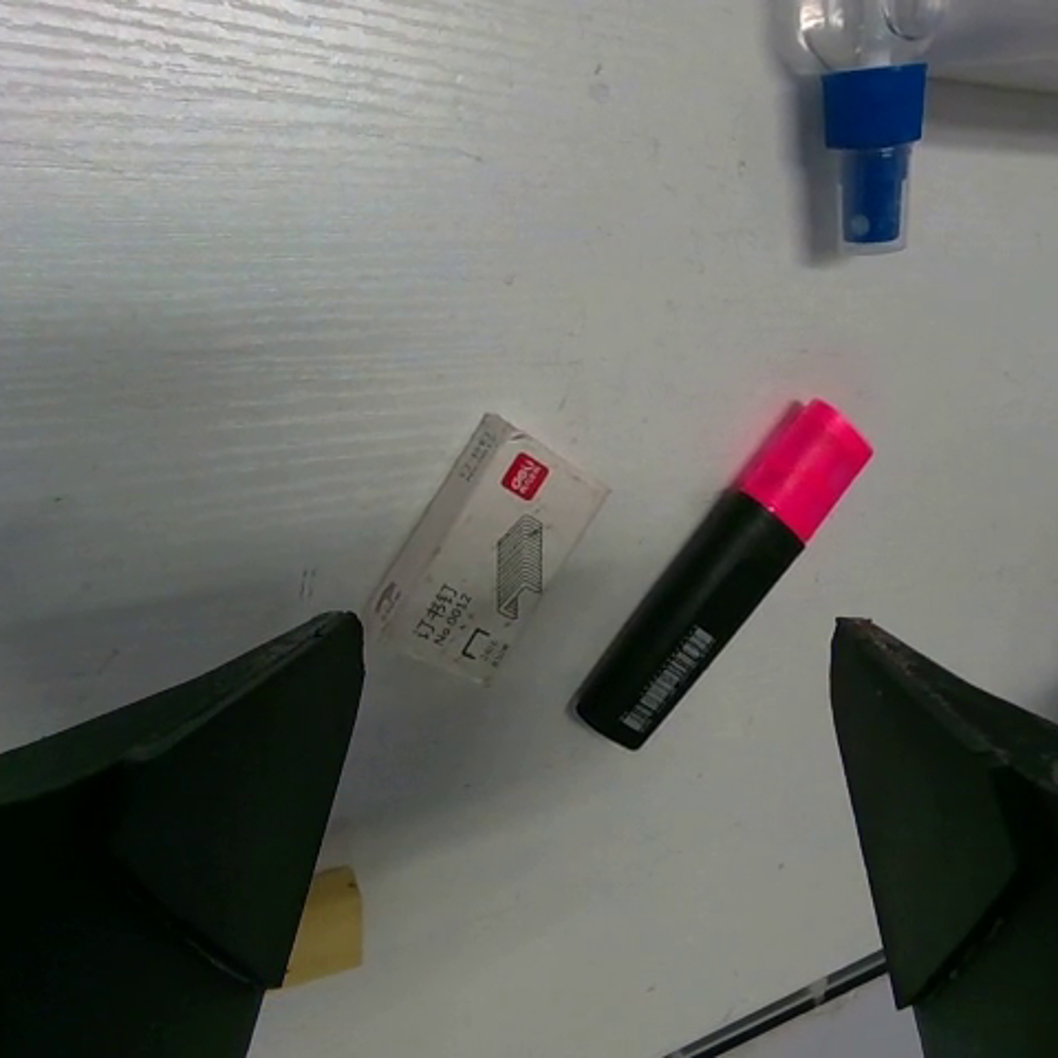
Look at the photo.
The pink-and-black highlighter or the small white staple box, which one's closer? The small white staple box
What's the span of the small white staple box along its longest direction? Around 53mm
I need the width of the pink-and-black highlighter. Around 25mm
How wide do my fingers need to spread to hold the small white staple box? Around 31mm
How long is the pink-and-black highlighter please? Around 104mm
